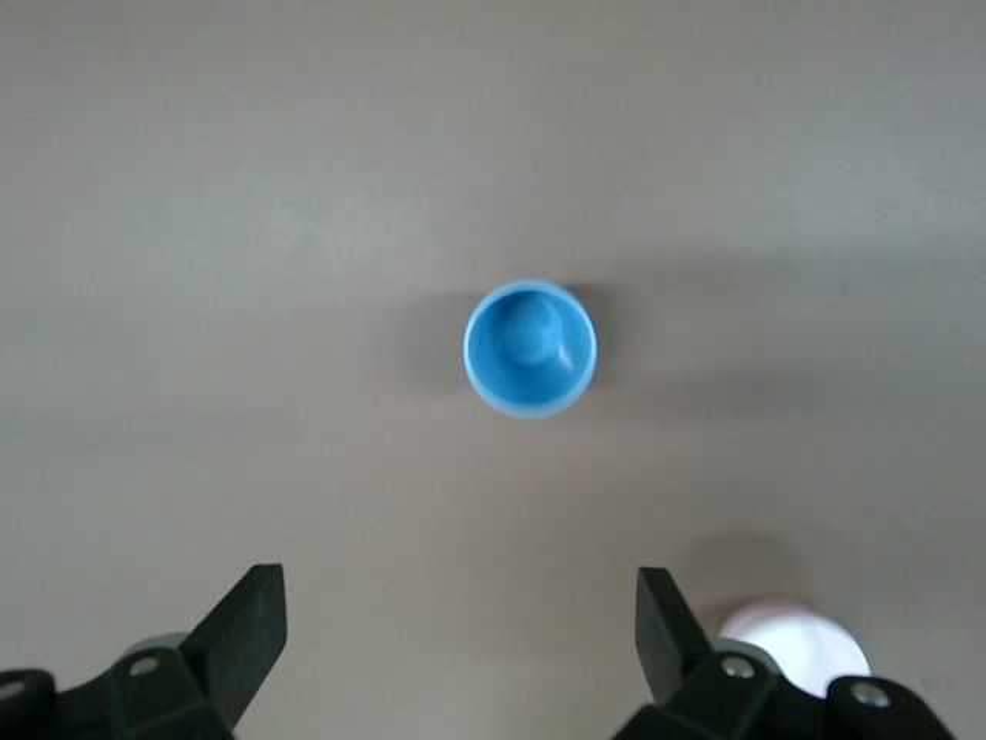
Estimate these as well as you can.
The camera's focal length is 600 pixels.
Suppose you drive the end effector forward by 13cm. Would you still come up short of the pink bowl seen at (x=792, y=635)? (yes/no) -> Yes
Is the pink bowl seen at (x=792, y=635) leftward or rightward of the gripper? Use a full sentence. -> Relative to my fingers, the pink bowl seen at (x=792, y=635) is on my right.
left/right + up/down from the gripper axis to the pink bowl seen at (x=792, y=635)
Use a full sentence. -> To line the gripper up with the pink bowl seen at (x=792, y=635) in its own frame, it should move 25.3cm right and 17.9cm down.
